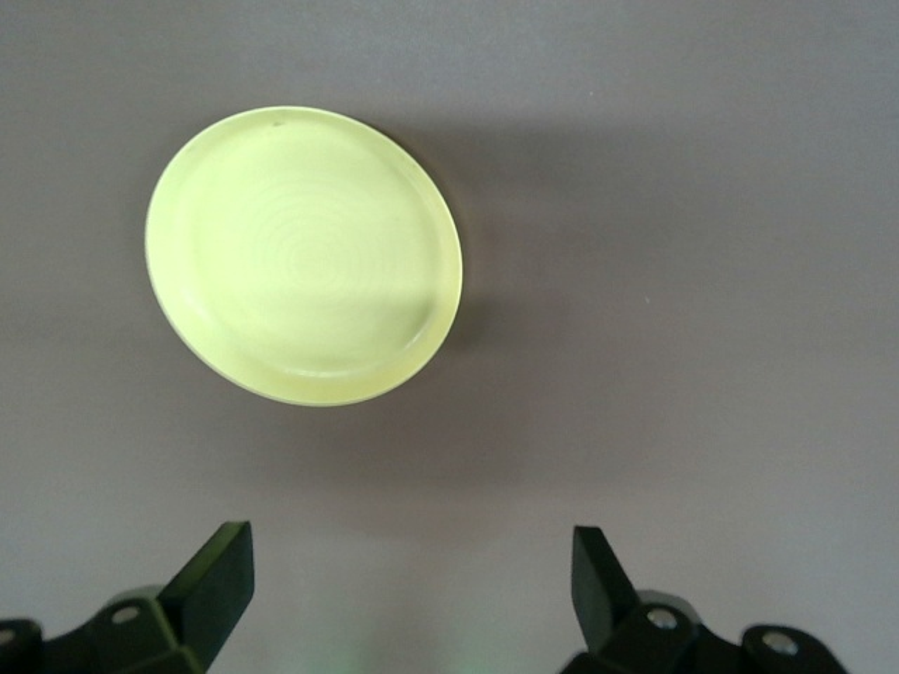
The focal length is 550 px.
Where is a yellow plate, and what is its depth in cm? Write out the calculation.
Pixel: (302, 256)
Edge pixels: (146, 256), (461, 256)
Size in pixels = 461 − 146 = 315 px
Real size ≈ 18.9 cm
Depth = focal length × real size / size in pixels = 550 × 18.9 / 315 = 33.0 cm
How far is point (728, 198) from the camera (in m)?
0.327
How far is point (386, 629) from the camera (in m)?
0.480
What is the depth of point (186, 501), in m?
0.418
